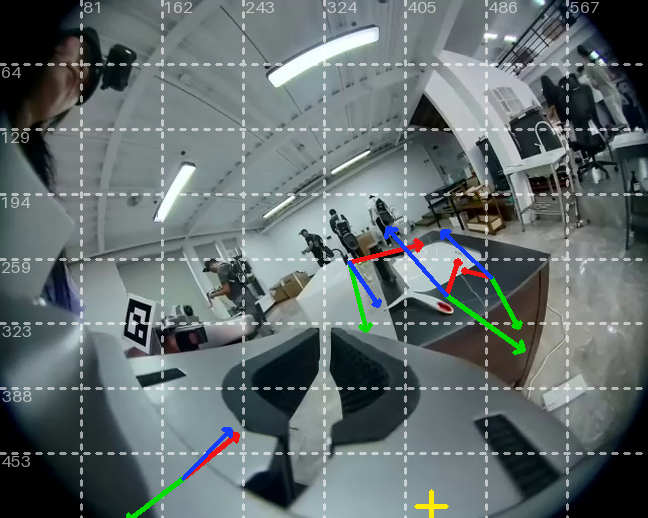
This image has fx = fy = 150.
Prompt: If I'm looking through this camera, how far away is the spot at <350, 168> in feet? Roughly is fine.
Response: 15 ft.

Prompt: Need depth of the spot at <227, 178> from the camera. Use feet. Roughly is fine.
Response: 8 ft.

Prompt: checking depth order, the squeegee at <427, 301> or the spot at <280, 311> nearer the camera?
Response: The squeegee at <427, 301>.

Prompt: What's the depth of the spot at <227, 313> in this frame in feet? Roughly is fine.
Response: 10 ft.

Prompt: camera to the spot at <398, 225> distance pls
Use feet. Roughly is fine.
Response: 15 ft.

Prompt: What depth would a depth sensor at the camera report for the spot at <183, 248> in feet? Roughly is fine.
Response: 9 ft.

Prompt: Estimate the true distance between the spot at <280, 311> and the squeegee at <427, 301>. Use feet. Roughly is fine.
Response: 13 ft.

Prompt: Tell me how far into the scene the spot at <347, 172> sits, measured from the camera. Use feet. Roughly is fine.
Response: 15 ft.

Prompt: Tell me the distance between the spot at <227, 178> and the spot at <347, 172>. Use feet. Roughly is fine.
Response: 12 ft.

